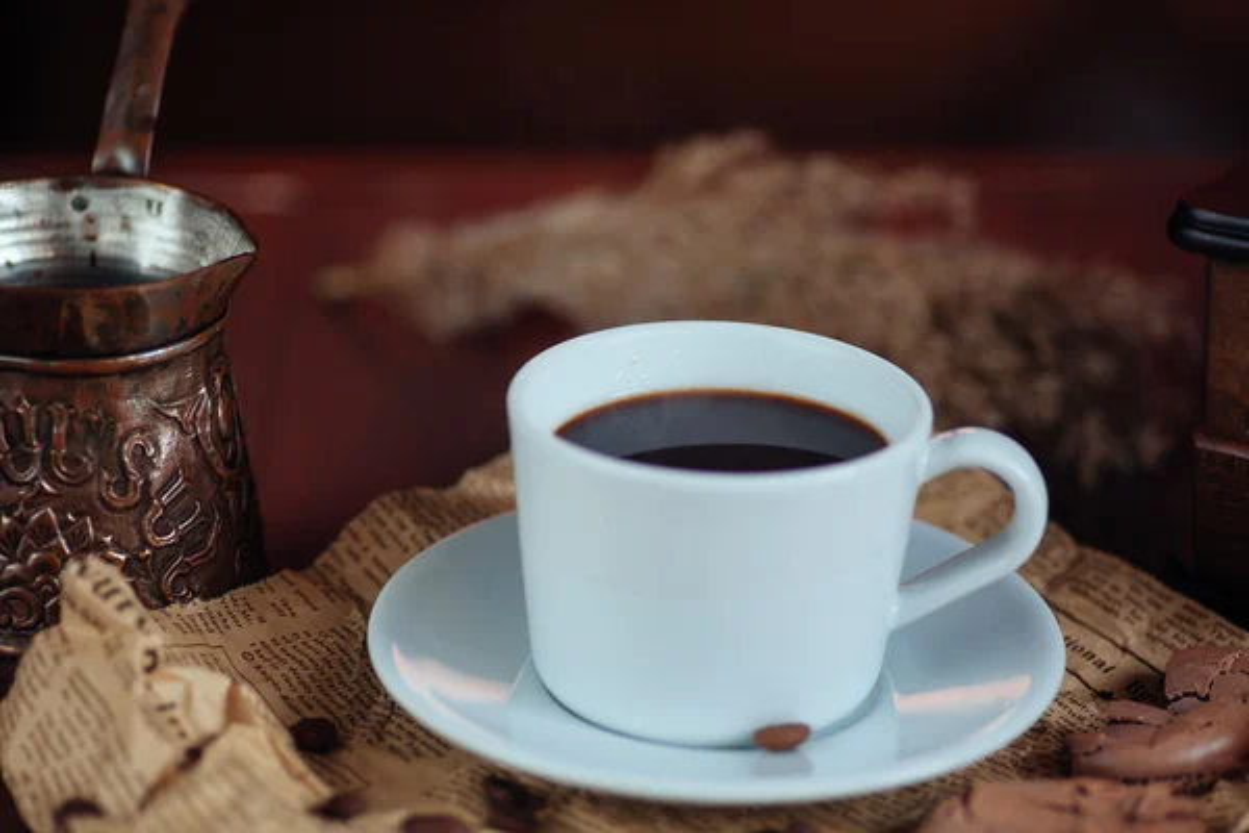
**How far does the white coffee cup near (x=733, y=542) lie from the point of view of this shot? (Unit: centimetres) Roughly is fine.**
45 centimetres.

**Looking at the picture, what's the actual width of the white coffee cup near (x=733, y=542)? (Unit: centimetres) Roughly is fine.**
Around 8 centimetres, I'd say.

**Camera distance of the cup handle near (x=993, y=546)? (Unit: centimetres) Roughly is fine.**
The depth is 49 centimetres.

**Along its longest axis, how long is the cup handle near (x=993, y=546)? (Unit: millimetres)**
It's 41 millimetres long.

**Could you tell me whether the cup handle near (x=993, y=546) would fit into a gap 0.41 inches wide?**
no

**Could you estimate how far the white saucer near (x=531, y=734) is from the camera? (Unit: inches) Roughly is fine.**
18 inches.

